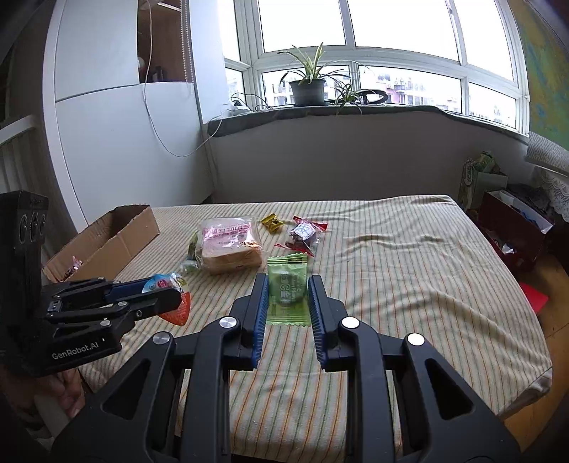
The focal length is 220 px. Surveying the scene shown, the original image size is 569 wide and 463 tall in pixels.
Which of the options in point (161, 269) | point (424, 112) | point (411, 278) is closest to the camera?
point (411, 278)

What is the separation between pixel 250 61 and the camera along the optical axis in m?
1.226

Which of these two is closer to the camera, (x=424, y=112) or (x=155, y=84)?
(x=155, y=84)

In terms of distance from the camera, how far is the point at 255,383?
15.2 cm

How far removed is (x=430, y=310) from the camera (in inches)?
7.24

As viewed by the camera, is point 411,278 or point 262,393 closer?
point 262,393

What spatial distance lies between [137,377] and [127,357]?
19.7cm

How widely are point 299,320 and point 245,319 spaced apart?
38mm

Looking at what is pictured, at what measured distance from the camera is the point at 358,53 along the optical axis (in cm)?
108.6

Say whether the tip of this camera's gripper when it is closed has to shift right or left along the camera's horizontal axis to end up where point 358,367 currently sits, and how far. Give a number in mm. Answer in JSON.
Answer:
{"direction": "right", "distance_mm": 21}

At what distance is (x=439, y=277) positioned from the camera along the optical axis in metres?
0.220

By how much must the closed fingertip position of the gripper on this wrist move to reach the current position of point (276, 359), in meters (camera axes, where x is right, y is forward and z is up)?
(-0.009, 0.044, -0.086)

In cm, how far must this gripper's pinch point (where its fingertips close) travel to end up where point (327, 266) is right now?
16.0

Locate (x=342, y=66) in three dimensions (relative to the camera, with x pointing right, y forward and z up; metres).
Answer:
(0.390, 1.178, 1.086)

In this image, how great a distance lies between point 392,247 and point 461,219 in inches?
7.00

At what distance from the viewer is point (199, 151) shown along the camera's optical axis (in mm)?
839

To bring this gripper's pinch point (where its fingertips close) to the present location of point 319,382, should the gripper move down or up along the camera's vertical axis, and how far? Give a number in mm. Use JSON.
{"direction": "down", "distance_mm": 95}

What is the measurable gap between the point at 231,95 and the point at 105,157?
0.892 m

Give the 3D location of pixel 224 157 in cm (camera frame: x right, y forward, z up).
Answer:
(-25.8, 87.7, 28.5)

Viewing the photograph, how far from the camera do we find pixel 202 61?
0.732 meters

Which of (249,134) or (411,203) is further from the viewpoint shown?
(249,134)

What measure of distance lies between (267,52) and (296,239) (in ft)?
5.039

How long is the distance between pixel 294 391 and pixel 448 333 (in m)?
0.159

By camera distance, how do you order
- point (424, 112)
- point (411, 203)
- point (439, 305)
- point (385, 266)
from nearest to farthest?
point (439, 305)
point (385, 266)
point (411, 203)
point (424, 112)

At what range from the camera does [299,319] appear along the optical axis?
108 mm

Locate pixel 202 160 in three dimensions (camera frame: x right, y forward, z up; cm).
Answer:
(-35.8, 86.7, 27.6)

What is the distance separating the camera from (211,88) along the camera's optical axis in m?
0.845
